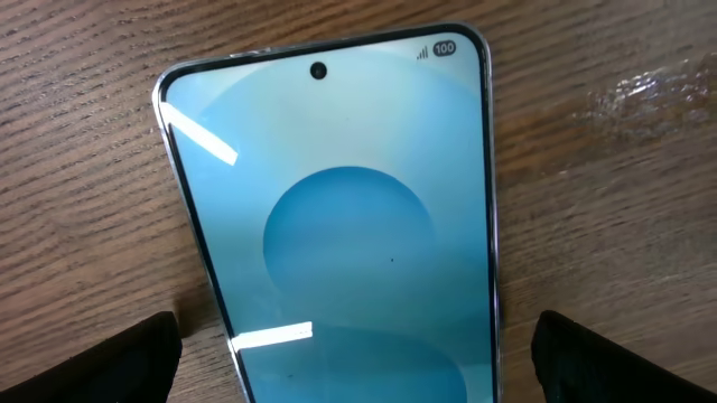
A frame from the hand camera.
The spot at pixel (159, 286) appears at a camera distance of 9.5 cm.
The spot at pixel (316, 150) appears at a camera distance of 8.6 cm.
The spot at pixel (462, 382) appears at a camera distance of 10.9 cm.
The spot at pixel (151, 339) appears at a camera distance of 8.2 cm.
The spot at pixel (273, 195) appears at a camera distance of 8.9 cm.
